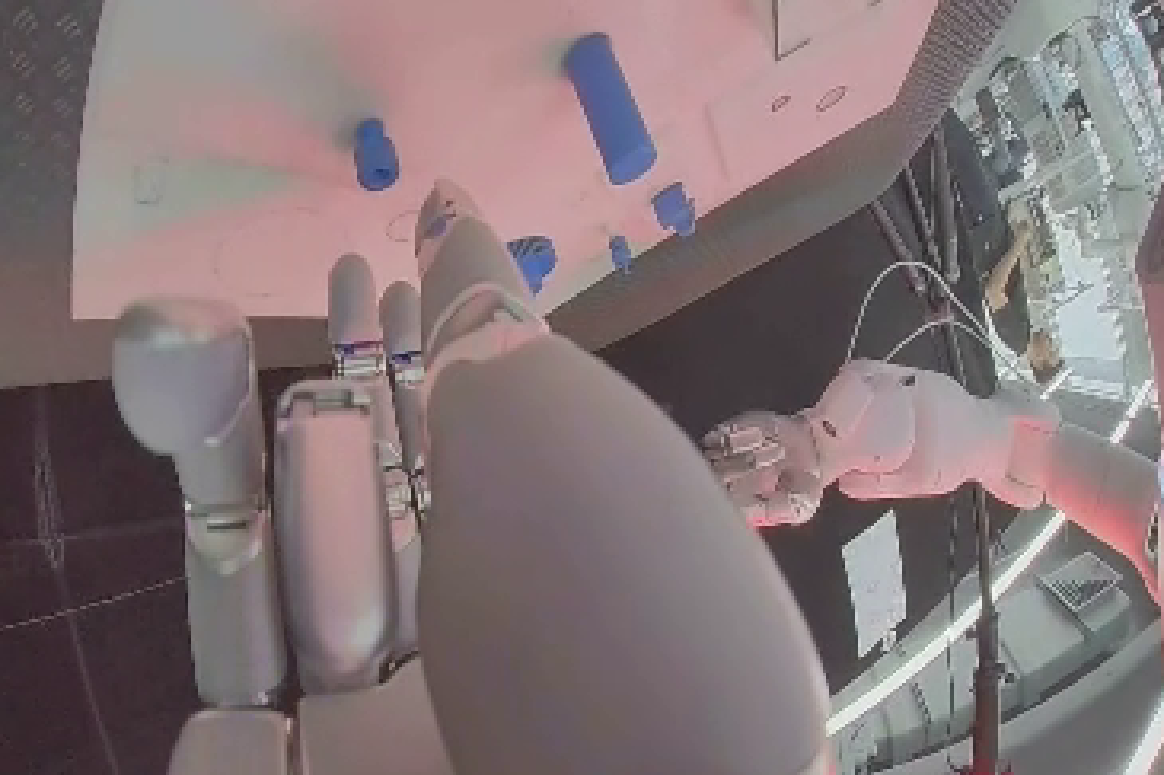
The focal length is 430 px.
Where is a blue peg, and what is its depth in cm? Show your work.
Location: (610, 110)
Edges: (580, 40), (637, 176)
Size in pixels = √((637 - 580)² + (176 - 40)²) = 147 px
Real size ≈ 4.1 cm
Distance from the camera = focal length · real size / size in pixels = 430 · 4.1 / 147 = 12.0 cm
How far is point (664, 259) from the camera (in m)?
0.434
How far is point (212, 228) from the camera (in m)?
0.136
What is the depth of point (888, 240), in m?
0.573
